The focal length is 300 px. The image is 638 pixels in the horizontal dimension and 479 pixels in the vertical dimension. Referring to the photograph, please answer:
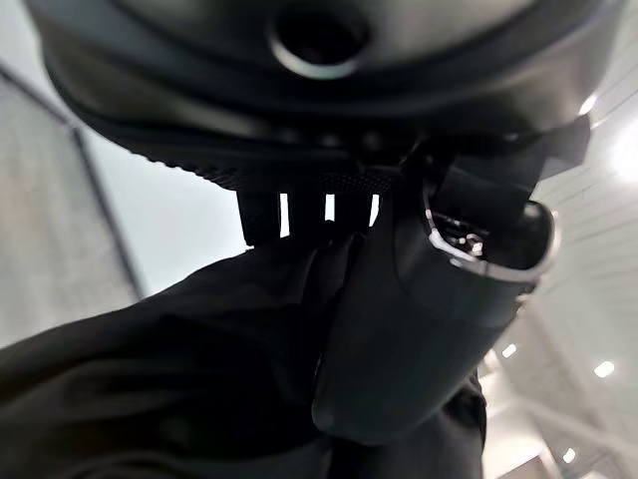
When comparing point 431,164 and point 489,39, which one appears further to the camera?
point 431,164

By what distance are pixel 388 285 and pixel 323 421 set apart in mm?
53

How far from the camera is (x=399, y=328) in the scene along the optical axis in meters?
0.074

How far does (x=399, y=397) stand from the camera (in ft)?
0.273

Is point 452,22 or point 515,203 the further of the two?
point 515,203

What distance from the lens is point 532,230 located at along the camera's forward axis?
0.231ft

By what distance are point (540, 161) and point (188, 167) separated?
8.0cm

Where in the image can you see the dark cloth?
(178, 379)

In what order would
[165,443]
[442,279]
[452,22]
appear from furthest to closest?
[165,443], [442,279], [452,22]

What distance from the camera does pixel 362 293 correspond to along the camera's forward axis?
0.256 feet

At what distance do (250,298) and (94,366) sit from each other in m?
0.053

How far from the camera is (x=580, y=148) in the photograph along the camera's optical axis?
0.064 meters

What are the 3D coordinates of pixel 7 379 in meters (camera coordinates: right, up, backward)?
(-0.101, -0.040, -0.092)

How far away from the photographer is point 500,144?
2.47 inches

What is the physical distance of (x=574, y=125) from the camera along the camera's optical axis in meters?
0.061

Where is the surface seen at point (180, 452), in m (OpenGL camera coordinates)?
(-0.046, -0.061, -0.091)

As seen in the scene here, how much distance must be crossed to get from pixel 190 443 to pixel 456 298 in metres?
0.089

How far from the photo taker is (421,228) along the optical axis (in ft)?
0.210
